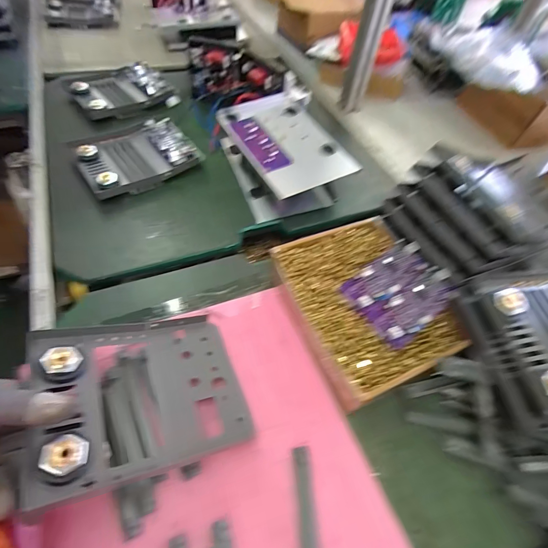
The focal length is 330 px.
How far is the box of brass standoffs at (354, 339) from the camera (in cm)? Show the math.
Endpoints: (325, 230), (407, 381)
Real size: about 22.0 cm
Size in pixels = sqrt((407 - 325)^2 + (381 - 230)^2) = 172 px
Depth = focal length * real size / size in pixels = 330 * 22.0 / 172 = 42.2 cm
